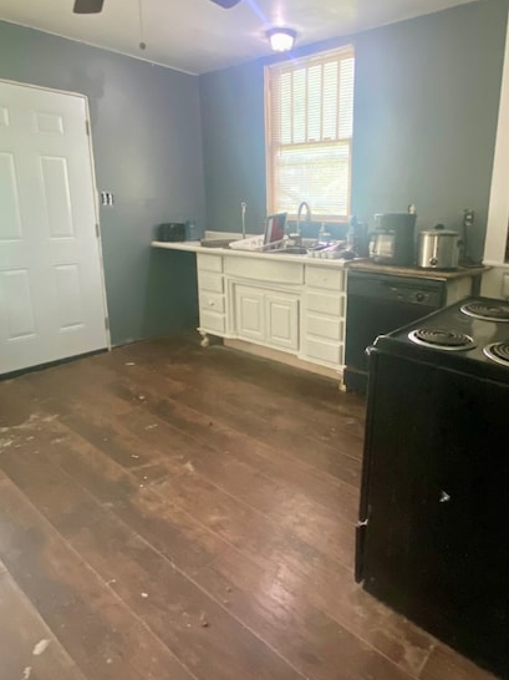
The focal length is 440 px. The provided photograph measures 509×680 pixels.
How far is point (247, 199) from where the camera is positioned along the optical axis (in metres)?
4.22

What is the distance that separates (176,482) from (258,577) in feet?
2.31

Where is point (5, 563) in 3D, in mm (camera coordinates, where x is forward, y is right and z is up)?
(1831, -919, -827)

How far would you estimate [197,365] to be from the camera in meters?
3.73

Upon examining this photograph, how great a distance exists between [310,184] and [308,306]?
1.23 m

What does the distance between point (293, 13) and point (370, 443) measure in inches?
112

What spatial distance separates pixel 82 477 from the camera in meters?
2.32

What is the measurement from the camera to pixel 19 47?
126 inches

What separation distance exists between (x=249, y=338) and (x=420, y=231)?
1.63m

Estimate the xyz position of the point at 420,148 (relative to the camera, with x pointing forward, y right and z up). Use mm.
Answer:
(2926, 1185, 1368)

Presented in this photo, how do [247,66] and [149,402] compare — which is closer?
[149,402]

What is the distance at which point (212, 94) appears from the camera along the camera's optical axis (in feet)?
13.8

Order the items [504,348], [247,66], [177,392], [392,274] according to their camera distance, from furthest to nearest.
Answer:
[247,66], [177,392], [392,274], [504,348]

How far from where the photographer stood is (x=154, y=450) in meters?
2.53

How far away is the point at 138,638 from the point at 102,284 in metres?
3.04

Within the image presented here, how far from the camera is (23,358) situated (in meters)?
3.64

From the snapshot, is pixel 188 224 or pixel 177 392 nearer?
pixel 177 392

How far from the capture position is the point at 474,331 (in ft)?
4.54

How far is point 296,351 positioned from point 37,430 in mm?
1767

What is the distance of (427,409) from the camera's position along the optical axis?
125 centimetres

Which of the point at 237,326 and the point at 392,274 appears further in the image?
the point at 237,326

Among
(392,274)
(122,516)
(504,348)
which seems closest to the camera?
(504,348)

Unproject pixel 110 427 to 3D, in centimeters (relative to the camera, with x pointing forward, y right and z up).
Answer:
(278, -84, -51)
